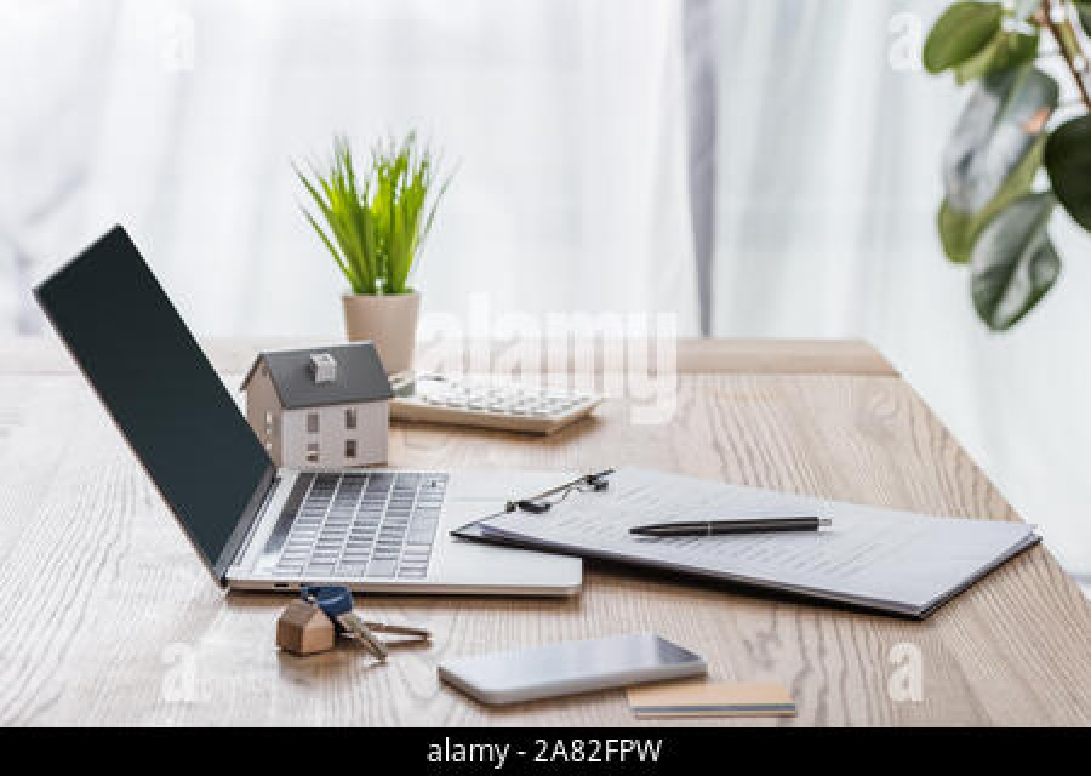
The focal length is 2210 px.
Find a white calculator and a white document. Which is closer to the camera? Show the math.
White calculator: pixel (488, 403), depth ~ 171.3 cm
White document: pixel (789, 556), depth ~ 131.1 cm
Compare the depths: 131.1 < 171.3
Closer to the camera: white document
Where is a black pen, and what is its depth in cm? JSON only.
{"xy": [735, 527], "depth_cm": 135.0}
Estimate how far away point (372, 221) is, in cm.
182.9
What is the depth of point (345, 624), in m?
1.18
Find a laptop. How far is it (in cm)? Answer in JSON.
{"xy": [243, 474], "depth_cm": 140.1}
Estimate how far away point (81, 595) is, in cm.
125.7
